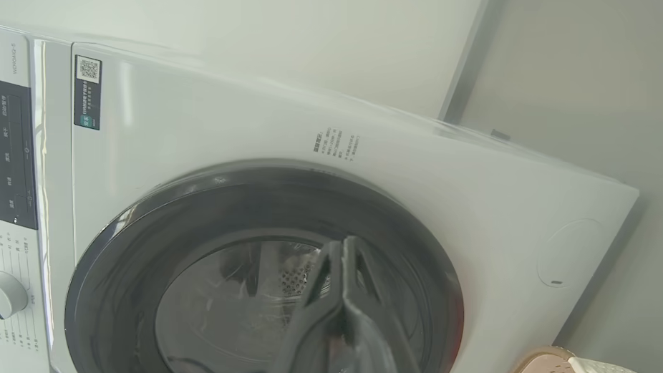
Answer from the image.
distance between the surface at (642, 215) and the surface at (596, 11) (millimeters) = 349
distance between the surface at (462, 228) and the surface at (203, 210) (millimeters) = 282
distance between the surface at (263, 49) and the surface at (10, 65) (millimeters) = 591
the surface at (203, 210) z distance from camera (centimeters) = 32.6
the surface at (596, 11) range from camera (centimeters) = 57.5
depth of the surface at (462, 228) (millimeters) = 402
